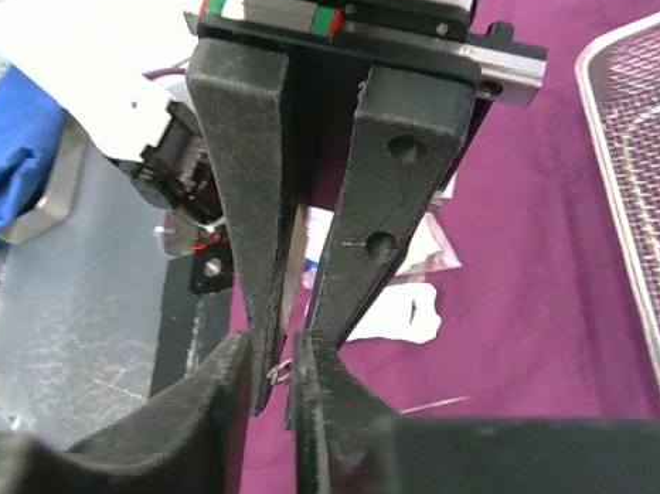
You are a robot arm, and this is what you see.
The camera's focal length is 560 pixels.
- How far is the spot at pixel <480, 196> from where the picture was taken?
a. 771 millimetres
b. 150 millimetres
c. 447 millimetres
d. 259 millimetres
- c
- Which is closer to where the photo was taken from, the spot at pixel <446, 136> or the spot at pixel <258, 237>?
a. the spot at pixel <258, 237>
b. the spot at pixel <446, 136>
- b
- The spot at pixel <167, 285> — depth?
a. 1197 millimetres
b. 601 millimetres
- b
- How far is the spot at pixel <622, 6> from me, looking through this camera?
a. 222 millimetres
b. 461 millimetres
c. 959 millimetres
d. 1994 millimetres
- b
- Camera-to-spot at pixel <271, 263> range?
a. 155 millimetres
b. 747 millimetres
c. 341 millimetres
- a
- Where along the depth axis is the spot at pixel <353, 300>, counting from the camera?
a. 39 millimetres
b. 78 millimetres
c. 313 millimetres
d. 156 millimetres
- d
